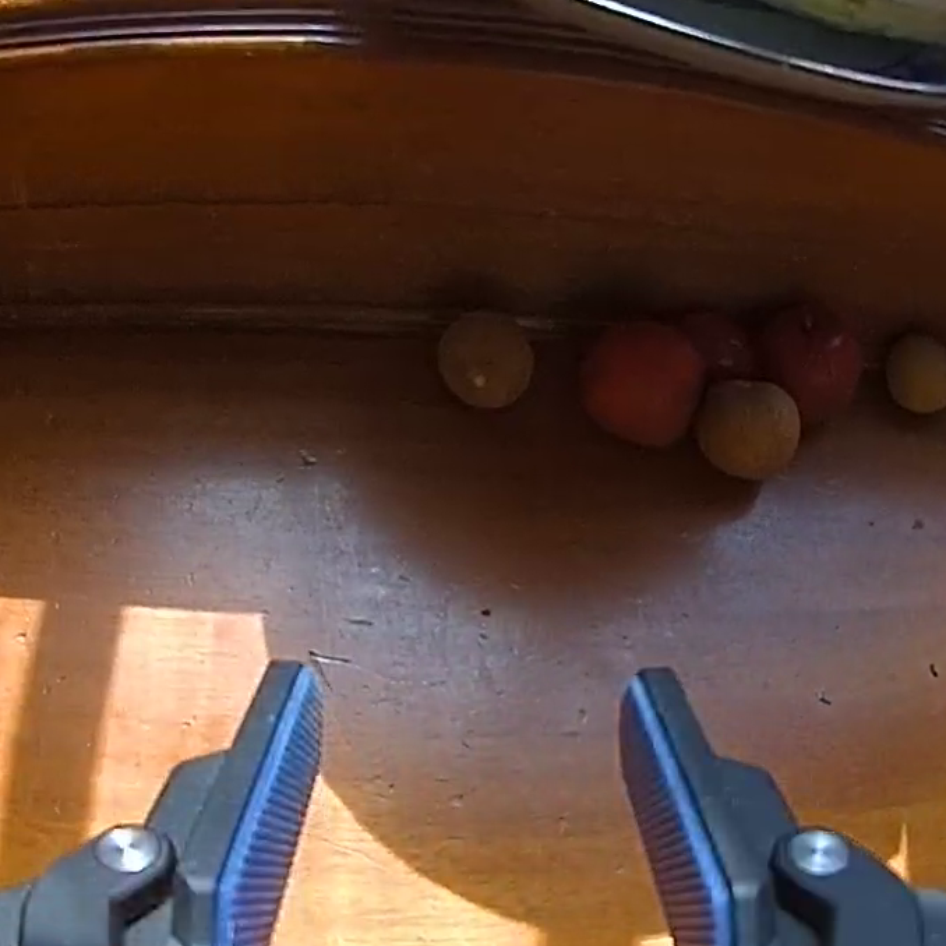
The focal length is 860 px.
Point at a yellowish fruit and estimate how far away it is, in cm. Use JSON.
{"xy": [487, 349], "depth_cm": 21.0}
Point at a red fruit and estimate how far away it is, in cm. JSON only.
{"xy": [642, 374], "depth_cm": 20.5}
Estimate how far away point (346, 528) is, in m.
0.20
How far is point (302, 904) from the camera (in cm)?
15.6
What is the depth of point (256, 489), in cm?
20.5
